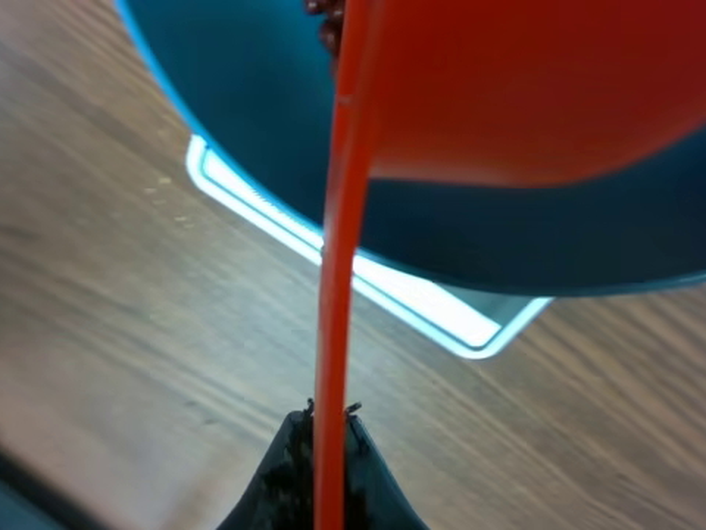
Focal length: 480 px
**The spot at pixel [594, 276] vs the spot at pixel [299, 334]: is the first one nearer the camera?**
Yes.

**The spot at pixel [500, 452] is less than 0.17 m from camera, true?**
No.

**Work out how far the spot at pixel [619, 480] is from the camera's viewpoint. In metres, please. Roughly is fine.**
The camera is 0.22 m from the spot at pixel [619, 480].

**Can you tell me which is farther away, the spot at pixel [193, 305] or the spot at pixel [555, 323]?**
The spot at pixel [193, 305] is the more distant one.

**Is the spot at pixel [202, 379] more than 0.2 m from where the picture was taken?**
Yes.

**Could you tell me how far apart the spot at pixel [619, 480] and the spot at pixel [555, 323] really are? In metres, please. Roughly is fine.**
Best guess: 0.08 m.

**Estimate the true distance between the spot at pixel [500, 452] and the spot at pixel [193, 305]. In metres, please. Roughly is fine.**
Around 0.17 m, point to point.

